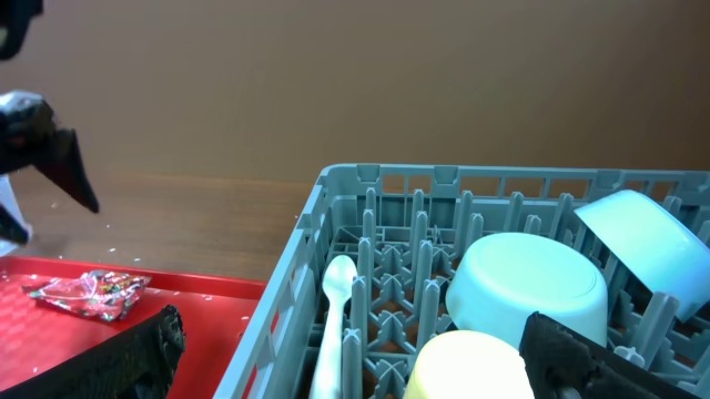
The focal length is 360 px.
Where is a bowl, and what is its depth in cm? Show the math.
Pixel: (649, 239)
Edge pixels: (628, 269), (677, 220)
Size in the image = √((677 - 628)² + (269 - 220)²) = 69 px
Physical size ≈ 5.1 cm
Distance from the camera = focal length × physical size / size in the image = 360 × 5.1 / 69 = 26.6 cm
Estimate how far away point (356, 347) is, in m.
0.216
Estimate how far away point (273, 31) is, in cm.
56.3
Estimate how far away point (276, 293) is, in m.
0.241
